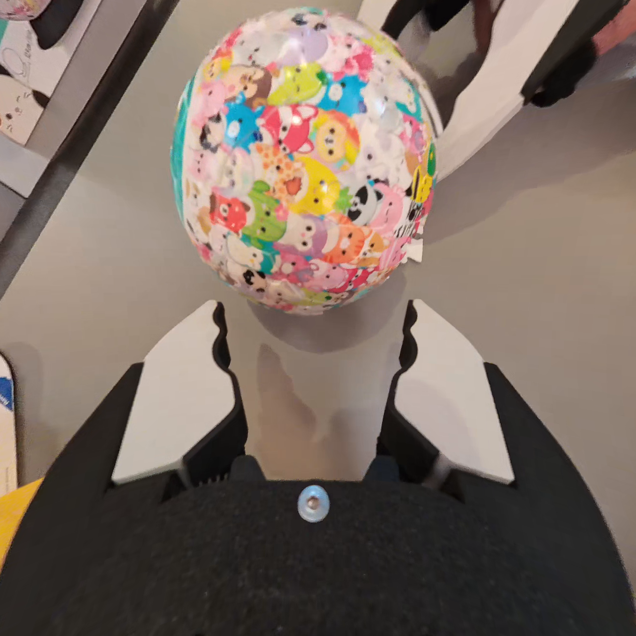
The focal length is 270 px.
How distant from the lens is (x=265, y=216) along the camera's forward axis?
0.091 m

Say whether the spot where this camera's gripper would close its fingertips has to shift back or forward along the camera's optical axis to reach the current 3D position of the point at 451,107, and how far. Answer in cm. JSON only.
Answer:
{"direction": "forward", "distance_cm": 6.3}

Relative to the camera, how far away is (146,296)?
0.216 metres

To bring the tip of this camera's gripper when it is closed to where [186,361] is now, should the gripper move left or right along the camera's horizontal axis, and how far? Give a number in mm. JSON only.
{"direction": "left", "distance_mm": 41}

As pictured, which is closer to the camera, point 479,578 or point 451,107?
point 479,578

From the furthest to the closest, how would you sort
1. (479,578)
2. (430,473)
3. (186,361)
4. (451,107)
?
(451,107), (186,361), (430,473), (479,578)

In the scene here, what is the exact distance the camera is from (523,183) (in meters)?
0.205

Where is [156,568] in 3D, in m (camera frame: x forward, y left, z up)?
(0.041, 0.025, -0.039)

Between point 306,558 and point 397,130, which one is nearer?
point 306,558

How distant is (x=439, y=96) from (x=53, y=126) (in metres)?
0.309

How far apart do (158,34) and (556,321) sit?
0.387 meters

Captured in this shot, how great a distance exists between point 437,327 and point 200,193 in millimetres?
101

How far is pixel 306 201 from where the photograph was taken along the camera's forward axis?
0.289 ft

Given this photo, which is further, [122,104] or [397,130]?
[122,104]

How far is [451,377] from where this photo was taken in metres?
0.080

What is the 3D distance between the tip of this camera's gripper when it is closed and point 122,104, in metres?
0.236

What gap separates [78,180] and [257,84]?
0.226 m

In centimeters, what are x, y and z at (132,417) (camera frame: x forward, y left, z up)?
(6.9, 4.8, -2.6)

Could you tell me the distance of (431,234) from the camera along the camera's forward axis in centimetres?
20.8

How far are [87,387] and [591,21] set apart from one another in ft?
1.166

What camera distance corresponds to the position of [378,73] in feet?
0.281

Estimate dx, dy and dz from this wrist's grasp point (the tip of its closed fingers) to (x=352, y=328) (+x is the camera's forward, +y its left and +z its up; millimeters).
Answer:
(68, -28, -18)

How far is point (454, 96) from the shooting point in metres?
0.206

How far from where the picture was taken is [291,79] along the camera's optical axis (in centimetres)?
8.0

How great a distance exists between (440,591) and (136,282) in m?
0.251

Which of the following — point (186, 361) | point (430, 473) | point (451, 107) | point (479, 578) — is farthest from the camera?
point (451, 107)

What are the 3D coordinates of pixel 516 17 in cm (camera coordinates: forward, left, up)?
(11.0, -8.2, 12.4)
